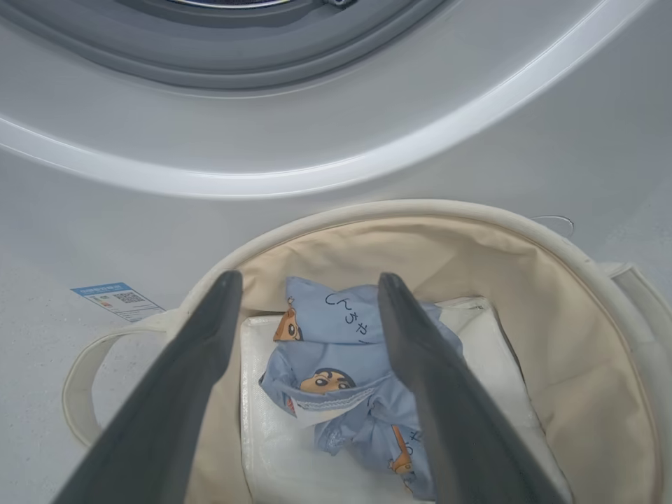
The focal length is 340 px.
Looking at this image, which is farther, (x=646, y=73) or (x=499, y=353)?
(x=499, y=353)

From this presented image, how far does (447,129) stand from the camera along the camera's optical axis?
0.248 m

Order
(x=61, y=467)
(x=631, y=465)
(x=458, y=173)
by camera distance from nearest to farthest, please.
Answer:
(x=631, y=465)
(x=458, y=173)
(x=61, y=467)

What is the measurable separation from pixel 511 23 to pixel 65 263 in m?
0.422

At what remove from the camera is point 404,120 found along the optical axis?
242 mm

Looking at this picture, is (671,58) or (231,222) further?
(231,222)

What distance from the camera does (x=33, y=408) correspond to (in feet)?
1.584

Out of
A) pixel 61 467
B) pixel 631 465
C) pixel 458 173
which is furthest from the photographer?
pixel 61 467

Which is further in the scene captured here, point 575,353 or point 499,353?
point 499,353

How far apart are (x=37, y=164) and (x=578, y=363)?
1.282 ft

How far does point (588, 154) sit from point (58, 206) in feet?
1.338

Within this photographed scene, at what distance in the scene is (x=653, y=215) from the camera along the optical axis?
510 millimetres

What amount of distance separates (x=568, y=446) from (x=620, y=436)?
46mm

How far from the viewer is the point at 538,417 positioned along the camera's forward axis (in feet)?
0.894

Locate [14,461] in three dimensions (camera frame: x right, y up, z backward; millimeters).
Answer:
(-447, -293, -443)

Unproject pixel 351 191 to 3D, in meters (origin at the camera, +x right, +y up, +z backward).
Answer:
(0.012, 0.048, -0.275)

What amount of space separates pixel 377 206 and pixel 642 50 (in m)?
0.185

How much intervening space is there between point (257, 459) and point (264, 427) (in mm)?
26

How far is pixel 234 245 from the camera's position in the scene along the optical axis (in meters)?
0.320

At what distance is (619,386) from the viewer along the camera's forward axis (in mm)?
201

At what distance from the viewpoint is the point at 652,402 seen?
18.4 cm

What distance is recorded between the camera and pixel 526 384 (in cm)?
28.8

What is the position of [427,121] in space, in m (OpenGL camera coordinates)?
(0.064, 0.092, -0.243)
